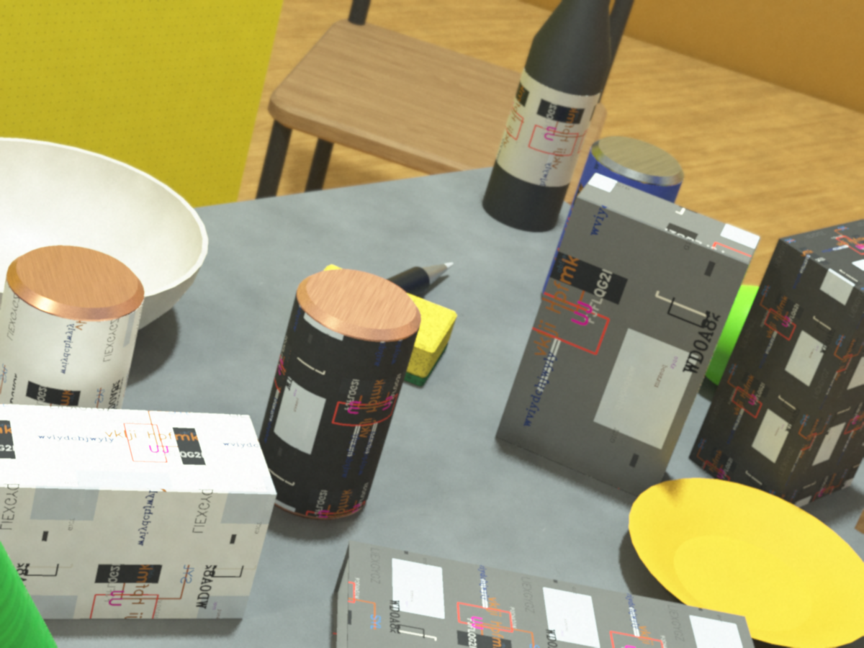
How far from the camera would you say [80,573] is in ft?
2.51

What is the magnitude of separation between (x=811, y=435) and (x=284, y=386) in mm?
324

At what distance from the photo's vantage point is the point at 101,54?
57.78 inches

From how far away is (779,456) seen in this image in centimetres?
99.8

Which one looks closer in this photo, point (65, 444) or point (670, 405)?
point (65, 444)

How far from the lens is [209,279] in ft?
3.56

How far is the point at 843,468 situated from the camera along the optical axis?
1.05 metres

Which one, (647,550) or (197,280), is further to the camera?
(197,280)

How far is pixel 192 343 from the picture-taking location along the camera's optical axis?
1012 mm

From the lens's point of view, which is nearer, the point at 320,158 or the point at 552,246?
the point at 552,246

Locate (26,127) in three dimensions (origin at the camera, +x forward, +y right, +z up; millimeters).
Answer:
(1456, -353, 171)

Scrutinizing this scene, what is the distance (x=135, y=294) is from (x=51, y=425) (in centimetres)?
7.6

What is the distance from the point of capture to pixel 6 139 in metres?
1.04

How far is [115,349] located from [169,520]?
9.2 centimetres

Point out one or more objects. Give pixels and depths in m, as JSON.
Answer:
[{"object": "box", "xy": [795, 374], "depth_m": 0.980}, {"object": "can", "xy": [336, 391], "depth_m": 0.848}]

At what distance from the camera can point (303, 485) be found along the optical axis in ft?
2.88

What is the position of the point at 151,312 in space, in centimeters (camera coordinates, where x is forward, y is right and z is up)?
(94.1, -15.8, 0.7)

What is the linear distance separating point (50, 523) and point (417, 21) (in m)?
3.41
